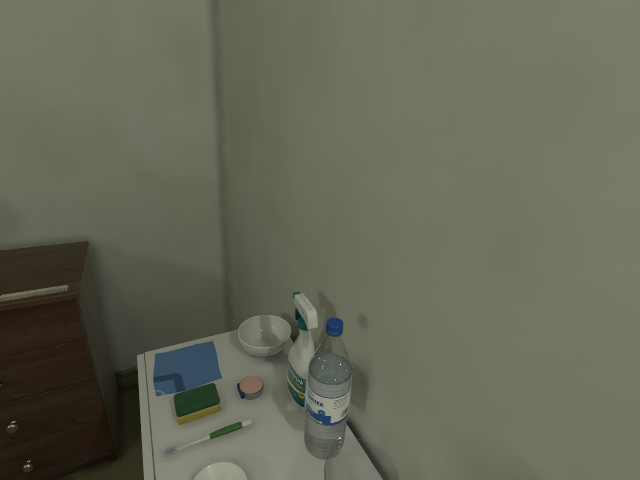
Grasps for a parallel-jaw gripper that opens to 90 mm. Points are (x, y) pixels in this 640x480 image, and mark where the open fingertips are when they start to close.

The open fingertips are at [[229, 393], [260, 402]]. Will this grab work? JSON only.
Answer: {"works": false, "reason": "slips"}

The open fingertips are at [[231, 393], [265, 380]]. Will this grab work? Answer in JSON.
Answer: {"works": true}

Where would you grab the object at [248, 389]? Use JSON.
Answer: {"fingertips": [[232, 391], [268, 387]]}

